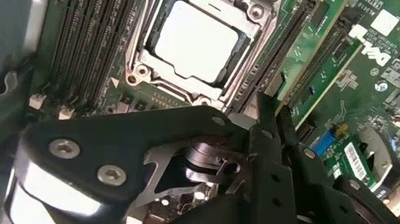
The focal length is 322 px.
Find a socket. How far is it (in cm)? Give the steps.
Pixel: (194, 38)
Edge pixels: (140, 8), (262, 50)
Size in pixels = √((262 − 140)² + (50 − 8)²) = 129 px
Physical size ≈ 7.8 cm
Depth = focal length × physical size ÷ size in pixels = 322 × 7.8 ÷ 129 = 19.5 cm
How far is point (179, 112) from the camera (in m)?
0.112
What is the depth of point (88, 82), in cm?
22.2
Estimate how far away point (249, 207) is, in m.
0.082
